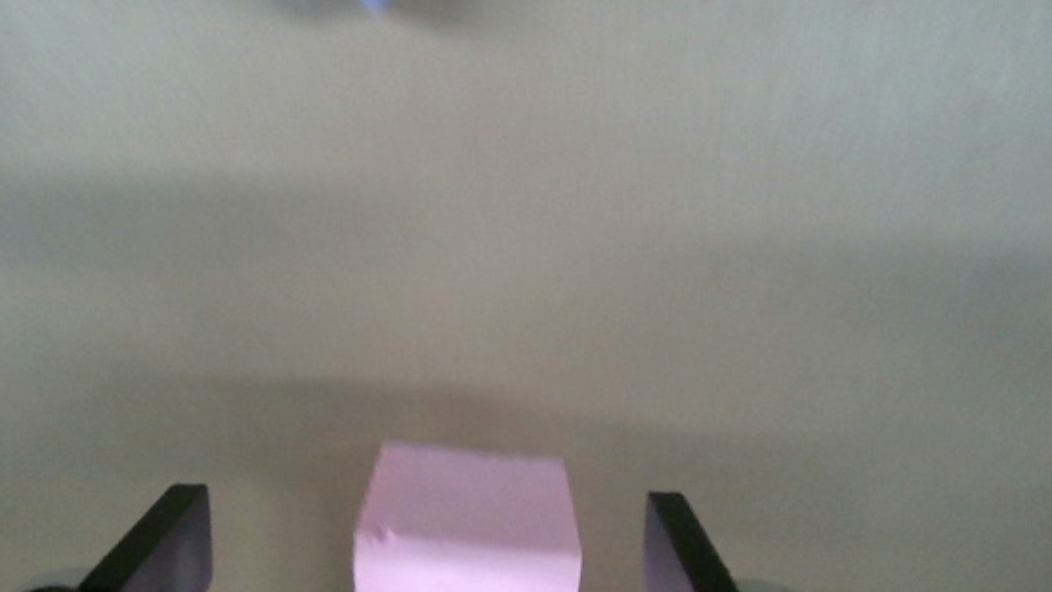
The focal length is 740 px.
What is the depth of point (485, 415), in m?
0.254
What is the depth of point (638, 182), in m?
0.239
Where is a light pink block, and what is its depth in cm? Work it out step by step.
Location: (466, 568)
Edges: (354, 570), (579, 581)
Apparent span = sqrt((579 - 354)^2 + (581 - 570)^2) = 225 px
Actual span ≈ 6.1 cm
Depth = focal length * actual span / apparent span = 740 * 6.1 / 225 = 20.1 cm
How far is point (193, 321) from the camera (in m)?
0.252
